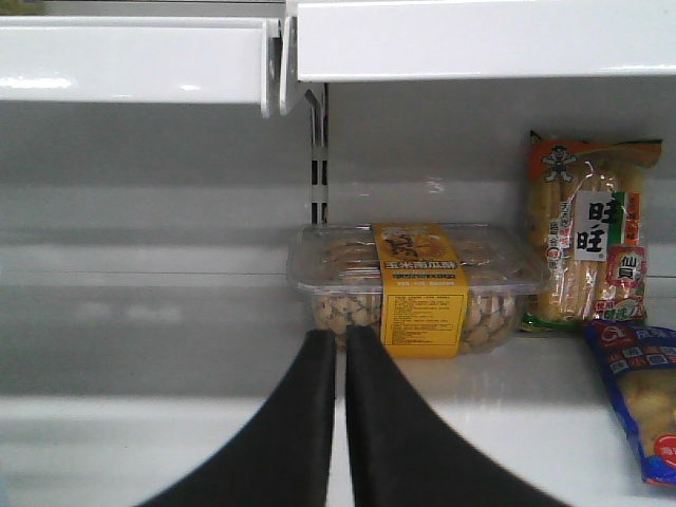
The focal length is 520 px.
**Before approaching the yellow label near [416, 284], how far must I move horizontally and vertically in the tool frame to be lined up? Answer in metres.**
The gripper should go 0.072m to the right and 0.129m down.

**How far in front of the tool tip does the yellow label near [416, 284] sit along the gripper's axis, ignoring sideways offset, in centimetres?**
Close to 30.5cm.

